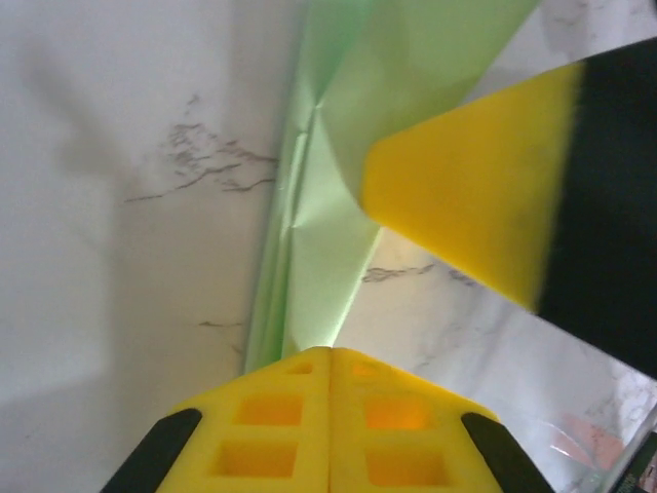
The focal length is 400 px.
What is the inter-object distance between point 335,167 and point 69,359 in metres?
0.07

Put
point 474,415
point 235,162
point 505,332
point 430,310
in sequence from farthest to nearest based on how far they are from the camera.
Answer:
1. point 505,332
2. point 430,310
3. point 235,162
4. point 474,415

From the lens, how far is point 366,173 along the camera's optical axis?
9.5 cm

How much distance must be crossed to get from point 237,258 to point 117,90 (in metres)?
0.04

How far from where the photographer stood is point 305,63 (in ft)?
0.29

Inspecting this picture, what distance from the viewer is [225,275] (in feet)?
0.28

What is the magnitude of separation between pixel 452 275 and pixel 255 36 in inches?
3.76

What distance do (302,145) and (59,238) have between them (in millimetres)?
50

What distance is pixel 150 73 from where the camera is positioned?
0.07m

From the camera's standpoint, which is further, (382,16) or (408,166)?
(382,16)

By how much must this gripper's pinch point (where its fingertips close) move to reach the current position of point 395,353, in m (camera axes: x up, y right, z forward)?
(-0.004, 0.020, 0.028)

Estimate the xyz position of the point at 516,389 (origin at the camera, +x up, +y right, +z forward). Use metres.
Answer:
(-0.066, 0.086, 0.181)

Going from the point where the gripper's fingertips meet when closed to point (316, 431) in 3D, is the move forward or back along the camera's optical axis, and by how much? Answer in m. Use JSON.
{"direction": "back", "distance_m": 0.037}

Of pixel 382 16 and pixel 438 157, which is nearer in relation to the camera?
pixel 438 157

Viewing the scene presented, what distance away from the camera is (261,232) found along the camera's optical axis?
8.8 cm

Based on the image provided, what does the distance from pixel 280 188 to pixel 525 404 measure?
0.17 metres

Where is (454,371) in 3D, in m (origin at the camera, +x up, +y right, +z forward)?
(-0.046, 0.046, 0.146)

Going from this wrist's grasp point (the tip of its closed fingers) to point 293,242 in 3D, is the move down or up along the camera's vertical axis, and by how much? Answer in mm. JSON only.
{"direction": "up", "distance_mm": 30}

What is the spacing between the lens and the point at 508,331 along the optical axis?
0.549 ft

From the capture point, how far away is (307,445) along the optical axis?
0.180 feet

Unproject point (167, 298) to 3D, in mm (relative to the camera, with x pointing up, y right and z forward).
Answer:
(-10, -31, 78)

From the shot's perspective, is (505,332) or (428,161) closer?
(428,161)

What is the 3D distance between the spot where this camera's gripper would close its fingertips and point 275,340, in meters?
0.01

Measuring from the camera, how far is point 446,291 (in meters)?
0.14

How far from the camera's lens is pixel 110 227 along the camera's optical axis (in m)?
0.07

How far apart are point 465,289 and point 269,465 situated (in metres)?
0.10

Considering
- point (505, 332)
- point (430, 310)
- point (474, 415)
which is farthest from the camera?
point (505, 332)
